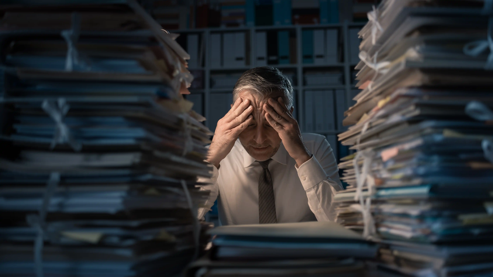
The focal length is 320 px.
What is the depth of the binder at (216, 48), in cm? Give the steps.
Edge pixels: (215, 33), (215, 67)
Real size ≈ 34.2 cm
Size in the image = 67 − 33 = 34 px
Distance from the camera = focal length × real size ÷ size in the image = 320 × 34.2 ÷ 34 = 321.9 cm
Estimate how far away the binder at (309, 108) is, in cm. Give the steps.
Edge pixels: (308, 91), (309, 132)
Real size ≈ 39.4 cm
Size in the image = √((309 − 308)² + (132 − 91)²) = 41 px
Distance from the camera = focal length × real size ÷ size in the image = 320 × 39.4 ÷ 41 = 307.5 cm
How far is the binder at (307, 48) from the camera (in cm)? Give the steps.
Edge pixels: (307, 30), (308, 63)
Real size ≈ 32.8 cm
Size in the image = √((308 − 307)² + (63 − 30)²) = 33 px
Distance from the camera = focal length × real size ÷ size in the image = 320 × 32.8 ÷ 33 = 318.1 cm
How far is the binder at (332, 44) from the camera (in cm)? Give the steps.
Edge pixels: (331, 28), (331, 62)
Real size ≈ 33.3 cm
Size in the image = 62 − 28 = 34 px
Distance from the camera = focal length × real size ÷ size in the image = 320 × 33.3 ÷ 34 = 313.4 cm
